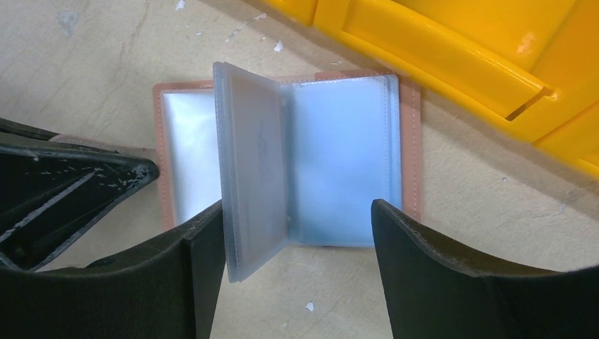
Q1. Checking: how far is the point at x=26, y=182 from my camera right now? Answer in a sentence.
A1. The point at x=26, y=182 lies at roughly 0.138 m from the camera.

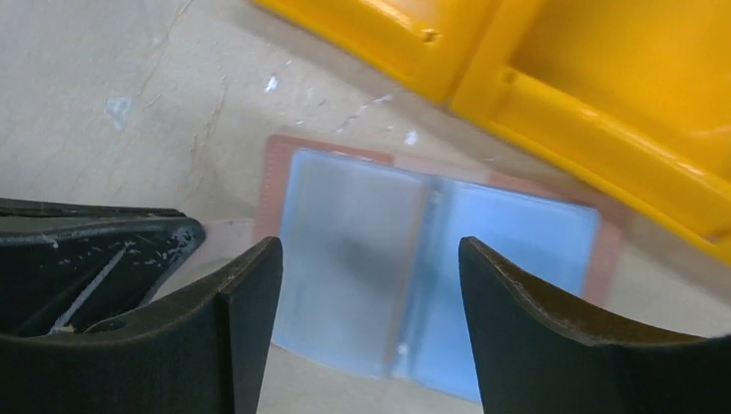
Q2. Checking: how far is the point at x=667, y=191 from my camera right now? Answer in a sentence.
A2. The point at x=667, y=191 lies at roughly 0.143 m from the camera.

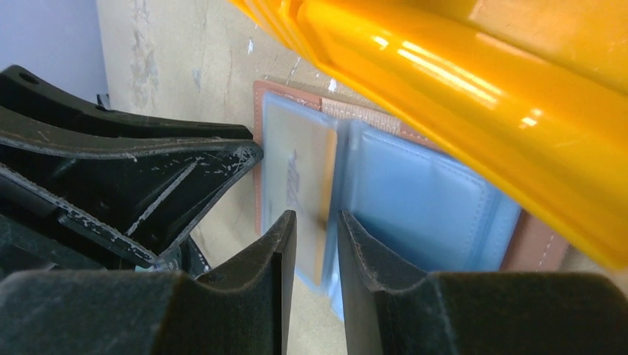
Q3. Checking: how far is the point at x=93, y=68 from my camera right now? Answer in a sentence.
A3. The point at x=93, y=68 lies at roughly 0.524 m from the camera.

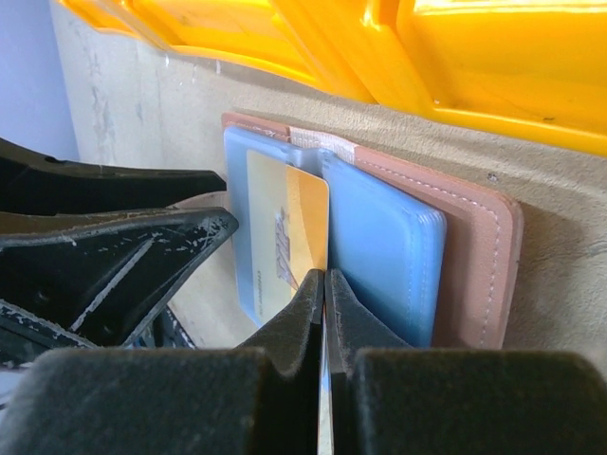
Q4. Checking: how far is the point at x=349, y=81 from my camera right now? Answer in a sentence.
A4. The point at x=349, y=81 lies at roughly 0.080 m from the camera.

